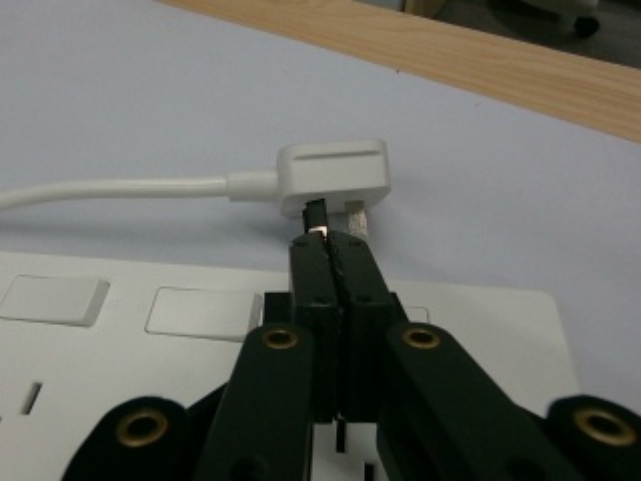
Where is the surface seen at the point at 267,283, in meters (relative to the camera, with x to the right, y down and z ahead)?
(-0.015, 0.012, 0.118)

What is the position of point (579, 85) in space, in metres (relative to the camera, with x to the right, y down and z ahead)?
(0.144, -0.087, 0.253)

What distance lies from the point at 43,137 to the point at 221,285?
14.2 centimetres

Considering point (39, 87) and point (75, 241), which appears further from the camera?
point (39, 87)

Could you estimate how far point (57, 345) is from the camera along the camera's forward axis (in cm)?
10.8

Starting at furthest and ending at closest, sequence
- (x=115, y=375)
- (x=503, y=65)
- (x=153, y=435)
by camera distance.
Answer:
(x=503, y=65) > (x=115, y=375) > (x=153, y=435)

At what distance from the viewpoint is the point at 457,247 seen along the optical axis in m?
0.159

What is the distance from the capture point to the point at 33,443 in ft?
0.309

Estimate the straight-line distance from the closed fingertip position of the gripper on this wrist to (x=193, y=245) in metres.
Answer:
0.066

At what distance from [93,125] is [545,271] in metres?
0.202

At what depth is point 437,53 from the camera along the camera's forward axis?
27.4 centimetres

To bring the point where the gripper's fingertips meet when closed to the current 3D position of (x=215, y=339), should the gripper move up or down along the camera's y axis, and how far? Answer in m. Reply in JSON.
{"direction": "down", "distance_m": 0.019}

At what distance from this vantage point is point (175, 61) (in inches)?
9.15

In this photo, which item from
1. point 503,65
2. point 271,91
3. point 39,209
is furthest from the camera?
point 503,65

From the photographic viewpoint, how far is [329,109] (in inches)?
8.10

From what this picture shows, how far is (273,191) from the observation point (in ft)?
0.469

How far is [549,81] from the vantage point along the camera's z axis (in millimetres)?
256

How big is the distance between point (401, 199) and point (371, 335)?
105 millimetres

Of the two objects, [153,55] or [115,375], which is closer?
[115,375]

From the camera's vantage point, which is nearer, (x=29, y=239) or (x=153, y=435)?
(x=153, y=435)

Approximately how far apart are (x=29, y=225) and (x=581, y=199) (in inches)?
8.45

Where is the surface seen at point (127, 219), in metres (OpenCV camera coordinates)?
(-0.076, -0.008, 0.165)

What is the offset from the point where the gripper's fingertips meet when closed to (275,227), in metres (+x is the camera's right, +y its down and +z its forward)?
(-0.017, -0.011, 0.051)

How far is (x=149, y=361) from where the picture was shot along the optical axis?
0.347ft

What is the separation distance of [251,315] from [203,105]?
0.442 ft

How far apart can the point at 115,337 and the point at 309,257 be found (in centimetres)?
5.8

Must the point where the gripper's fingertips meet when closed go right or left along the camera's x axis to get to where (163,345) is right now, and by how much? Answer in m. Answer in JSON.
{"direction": "left", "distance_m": 0.040}
